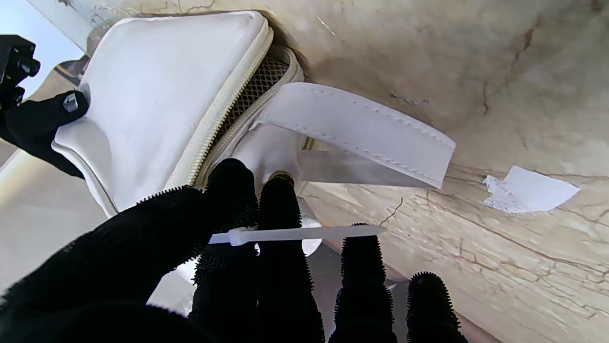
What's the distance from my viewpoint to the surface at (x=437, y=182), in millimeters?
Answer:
About 130 millimeters
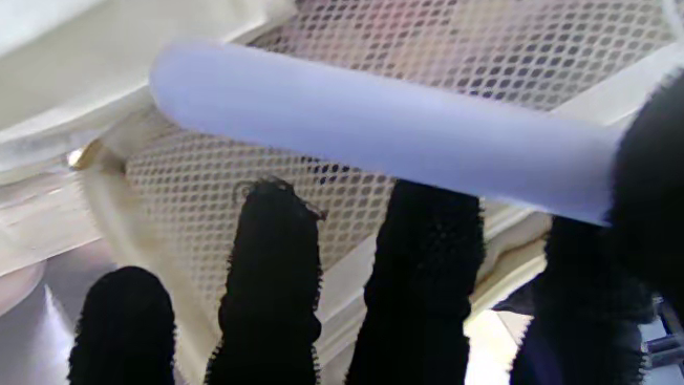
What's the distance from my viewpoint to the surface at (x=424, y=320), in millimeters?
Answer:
About 103 millimeters
